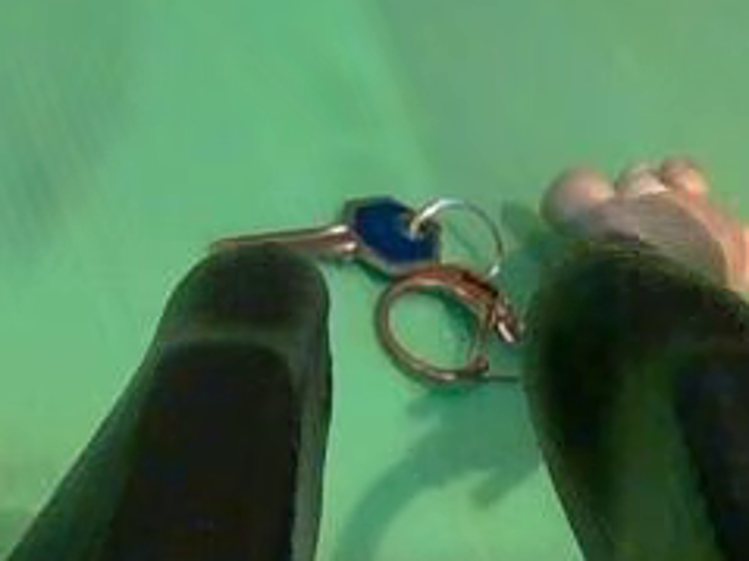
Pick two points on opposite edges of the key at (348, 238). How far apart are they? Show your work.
True size ≈ 3.9 cm
Endpoints: (239, 238), (440, 238)
Apparent size = 440 - 239 = 201 px
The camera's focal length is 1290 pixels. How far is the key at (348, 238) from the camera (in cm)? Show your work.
Distance from the camera = focal length · true size / apparent size = 1290 · 3.9 / 201 = 25.0 cm
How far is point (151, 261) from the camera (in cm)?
22.2
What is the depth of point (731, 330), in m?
0.080
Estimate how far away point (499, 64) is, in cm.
29.4
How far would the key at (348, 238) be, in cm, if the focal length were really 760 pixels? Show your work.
Distance from the camera = focal length · true size / apparent size = 760 · 3.9 / 201 = 14.7 cm
